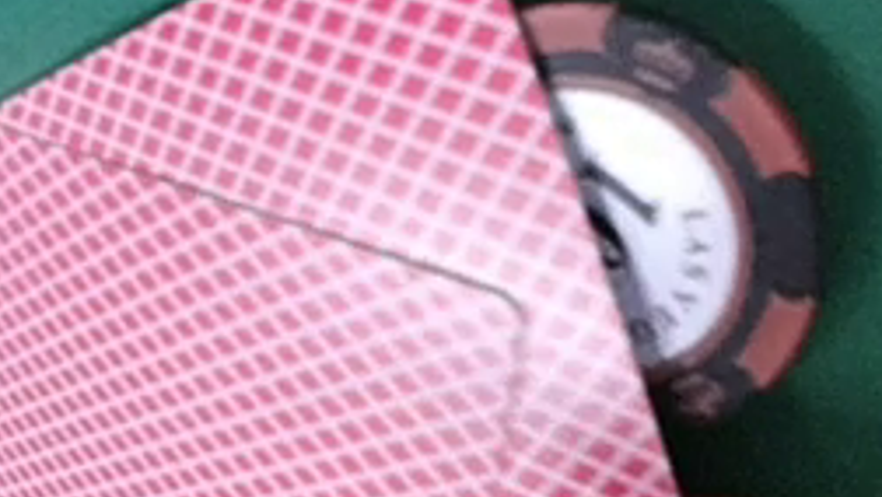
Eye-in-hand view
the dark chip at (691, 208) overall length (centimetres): 3
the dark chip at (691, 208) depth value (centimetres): 9
